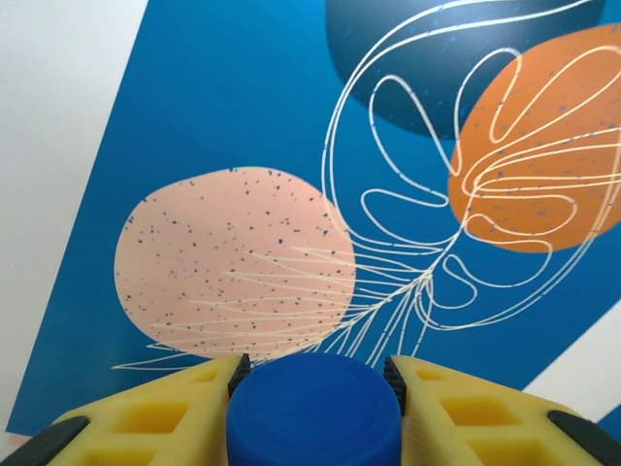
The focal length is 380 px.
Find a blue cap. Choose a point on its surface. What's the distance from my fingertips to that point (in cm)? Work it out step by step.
Where the fingertips would meet: at (317, 374), depth ≈ 9.4 cm
Blue cap: at (309, 408), depth ≈ 7.0 cm
Ahead = object depth - fingertip depth = 7.0 - 9.4 = -2.4 cm
Right of the fingertips ≈ -0.2 cm
Down from the fingertips ≈ -0.3 cm
Straight-line distance = √(ahead² + right² + down²) = √((-2.4)² + (-0.2)² + (-0.3)²) = 2.4 cm
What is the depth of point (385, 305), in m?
0.301
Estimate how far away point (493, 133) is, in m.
0.245
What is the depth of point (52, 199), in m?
0.232
